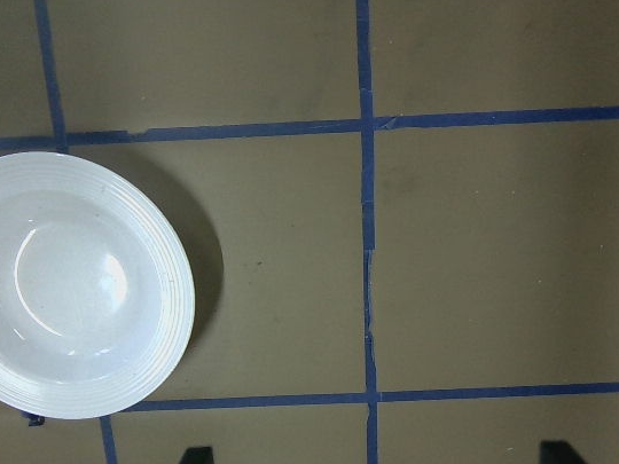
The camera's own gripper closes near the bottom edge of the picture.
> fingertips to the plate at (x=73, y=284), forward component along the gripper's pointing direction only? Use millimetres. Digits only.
289
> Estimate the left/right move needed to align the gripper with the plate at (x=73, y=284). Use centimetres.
left by 23.1
